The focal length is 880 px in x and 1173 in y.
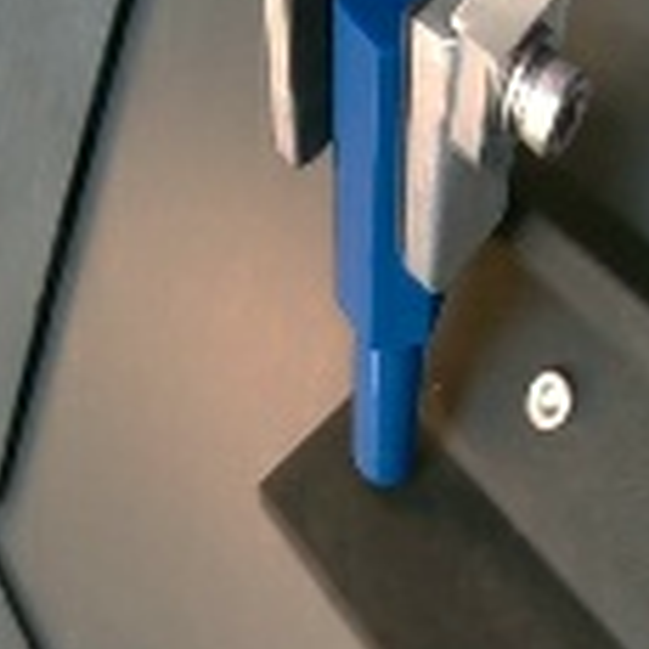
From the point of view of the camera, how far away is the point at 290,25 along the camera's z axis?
135 millimetres

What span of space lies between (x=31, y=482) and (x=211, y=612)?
0.12 meters

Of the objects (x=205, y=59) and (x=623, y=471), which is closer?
(x=623, y=471)

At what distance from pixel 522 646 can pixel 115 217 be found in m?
0.20

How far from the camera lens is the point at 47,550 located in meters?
0.36

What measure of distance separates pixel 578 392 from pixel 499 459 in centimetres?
2.4

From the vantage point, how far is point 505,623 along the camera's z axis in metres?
0.19

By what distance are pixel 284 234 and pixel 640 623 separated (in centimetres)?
13.2

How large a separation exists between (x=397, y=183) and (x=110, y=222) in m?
0.21

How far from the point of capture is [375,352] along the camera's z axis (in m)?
0.17

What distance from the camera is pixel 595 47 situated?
201mm

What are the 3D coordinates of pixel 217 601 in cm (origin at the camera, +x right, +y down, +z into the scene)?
(-3.5, 6.8, 28.8)

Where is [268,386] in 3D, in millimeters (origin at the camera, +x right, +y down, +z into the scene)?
(-17, 14, 271)

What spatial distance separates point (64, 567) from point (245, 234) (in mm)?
140

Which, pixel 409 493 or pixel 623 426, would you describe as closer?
pixel 623 426

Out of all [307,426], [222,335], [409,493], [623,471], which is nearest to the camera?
[623,471]

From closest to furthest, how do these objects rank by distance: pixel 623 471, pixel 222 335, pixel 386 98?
pixel 386 98
pixel 623 471
pixel 222 335

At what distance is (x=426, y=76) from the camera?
0.11 m

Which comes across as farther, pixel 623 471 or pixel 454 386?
pixel 454 386

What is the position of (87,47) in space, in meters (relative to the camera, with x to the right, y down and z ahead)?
(-0.084, -0.073, 0.315)

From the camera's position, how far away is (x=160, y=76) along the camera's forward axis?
1.004ft

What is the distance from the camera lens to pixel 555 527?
0.653ft

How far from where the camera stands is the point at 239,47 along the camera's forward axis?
27.9 centimetres
